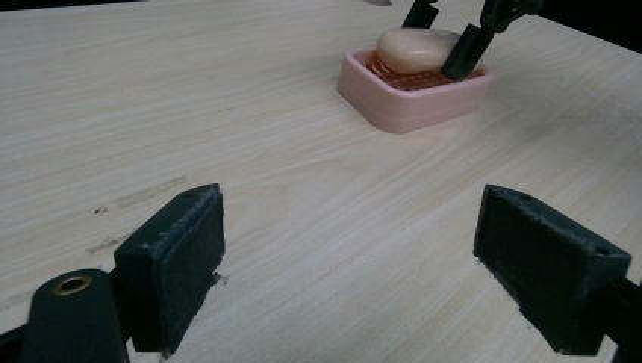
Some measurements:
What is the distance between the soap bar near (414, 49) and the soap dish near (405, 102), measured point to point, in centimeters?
4.7 centimeters
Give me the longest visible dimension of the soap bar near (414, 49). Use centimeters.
5.6 centimeters
